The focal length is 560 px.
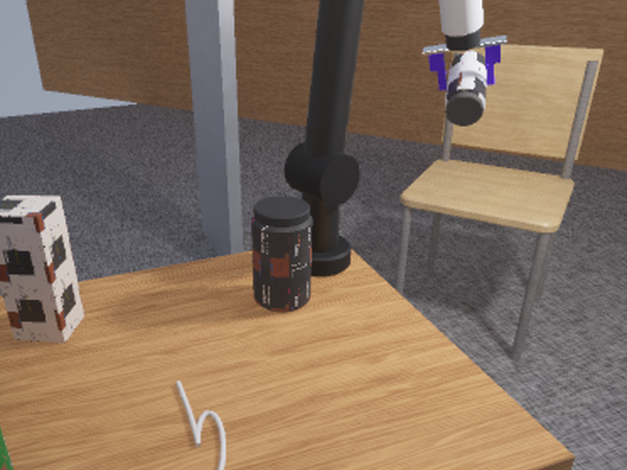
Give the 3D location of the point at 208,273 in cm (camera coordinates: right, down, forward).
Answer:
(-17.6, 6.4, 91.9)

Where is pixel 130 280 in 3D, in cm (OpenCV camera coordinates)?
(-29.9, 7.4, 89.3)

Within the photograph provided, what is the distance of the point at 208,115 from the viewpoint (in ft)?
6.83

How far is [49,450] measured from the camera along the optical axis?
1.880ft

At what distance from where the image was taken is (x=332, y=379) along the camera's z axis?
696 mm

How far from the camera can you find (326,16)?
0.79 metres

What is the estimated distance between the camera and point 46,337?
736mm

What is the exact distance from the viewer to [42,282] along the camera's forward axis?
697mm

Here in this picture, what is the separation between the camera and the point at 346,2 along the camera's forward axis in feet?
2.54

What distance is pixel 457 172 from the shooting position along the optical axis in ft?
6.33

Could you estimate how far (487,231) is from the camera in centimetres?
259.8

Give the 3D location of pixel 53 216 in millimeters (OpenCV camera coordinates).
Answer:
(-335, -24, 695)
